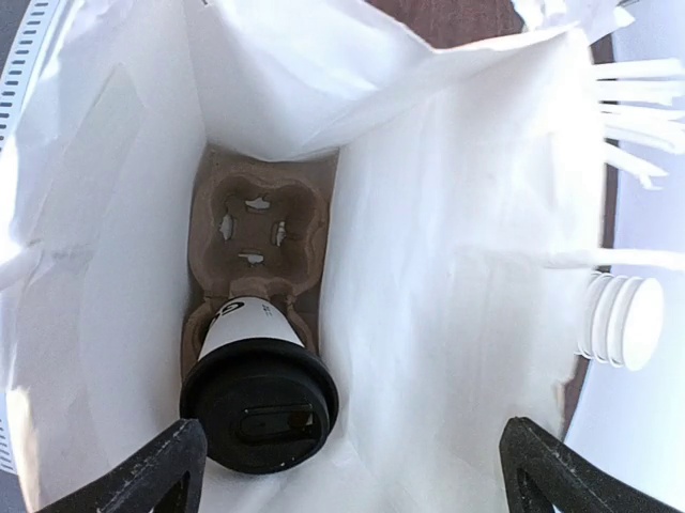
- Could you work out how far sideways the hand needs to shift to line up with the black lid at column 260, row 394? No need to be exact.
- 45 millimetres to the left
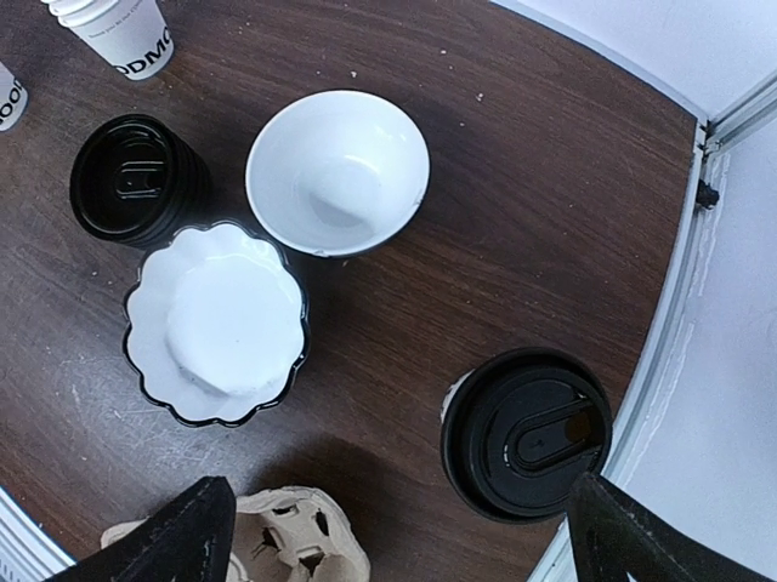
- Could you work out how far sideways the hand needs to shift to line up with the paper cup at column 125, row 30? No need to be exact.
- 237 millimetres to the left
